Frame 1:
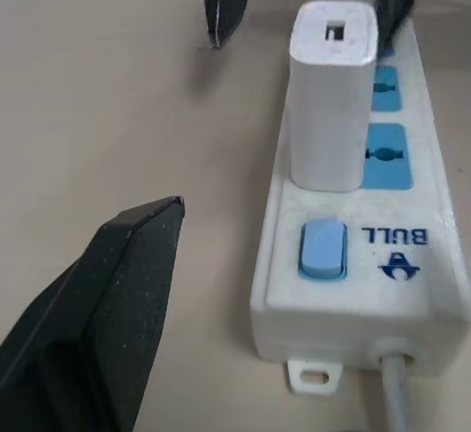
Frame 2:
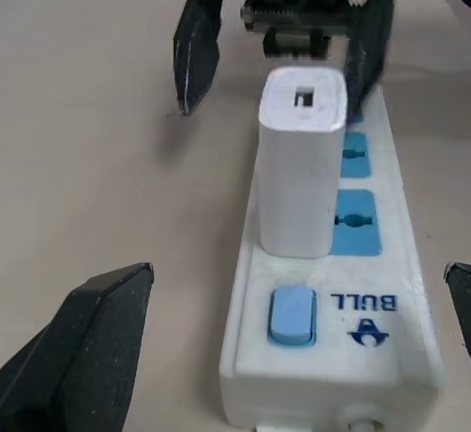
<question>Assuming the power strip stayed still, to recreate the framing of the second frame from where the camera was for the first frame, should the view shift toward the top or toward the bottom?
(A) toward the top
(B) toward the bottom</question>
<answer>(A) toward the top</answer>
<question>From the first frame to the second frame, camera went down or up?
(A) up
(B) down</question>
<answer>(A) up</answer>
